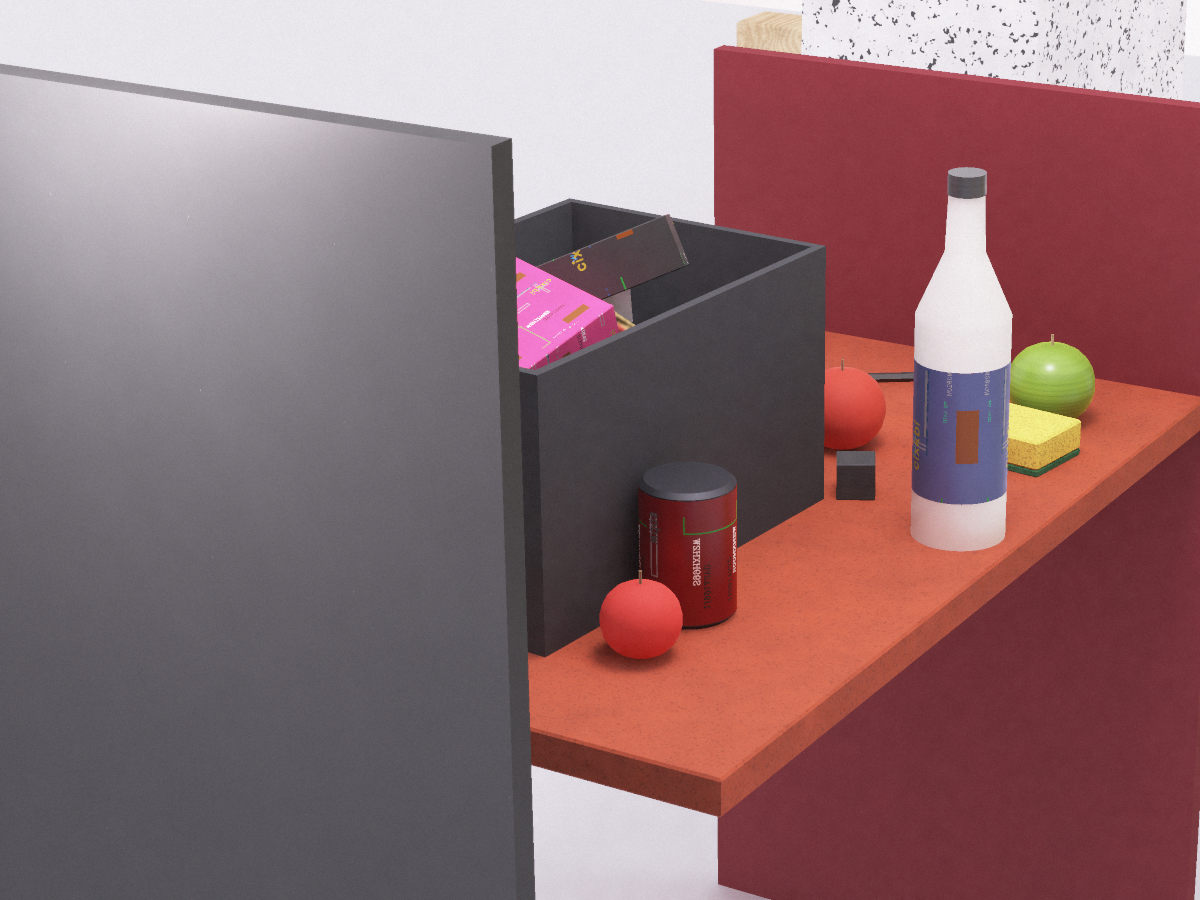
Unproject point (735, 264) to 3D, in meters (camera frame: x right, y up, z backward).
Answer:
(0.112, 0.153, -2.395)

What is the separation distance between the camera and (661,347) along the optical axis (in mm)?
2182

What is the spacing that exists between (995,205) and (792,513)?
463 millimetres

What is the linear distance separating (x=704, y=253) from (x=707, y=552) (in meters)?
0.349

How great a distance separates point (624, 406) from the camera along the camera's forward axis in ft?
7.080

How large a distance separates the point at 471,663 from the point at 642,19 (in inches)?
221.14

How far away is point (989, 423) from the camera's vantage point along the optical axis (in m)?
2.279

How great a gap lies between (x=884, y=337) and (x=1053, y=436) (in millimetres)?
368

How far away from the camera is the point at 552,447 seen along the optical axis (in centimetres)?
209.4

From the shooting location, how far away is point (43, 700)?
75.04 inches

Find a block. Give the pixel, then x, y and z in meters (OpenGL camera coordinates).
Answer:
(855,475), at (0.212, -0.021, -2.410)

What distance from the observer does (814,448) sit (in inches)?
94.27

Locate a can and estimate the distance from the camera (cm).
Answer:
[691, 538], 215.0 cm

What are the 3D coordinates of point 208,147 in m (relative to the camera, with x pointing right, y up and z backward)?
(-0.226, 0.175, -1.678)

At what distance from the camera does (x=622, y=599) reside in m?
2.111

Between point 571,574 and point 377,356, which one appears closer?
point 377,356

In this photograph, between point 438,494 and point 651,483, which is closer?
point 438,494

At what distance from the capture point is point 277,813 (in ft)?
5.968

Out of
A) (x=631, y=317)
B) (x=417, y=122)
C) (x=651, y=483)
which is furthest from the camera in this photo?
(x=417, y=122)
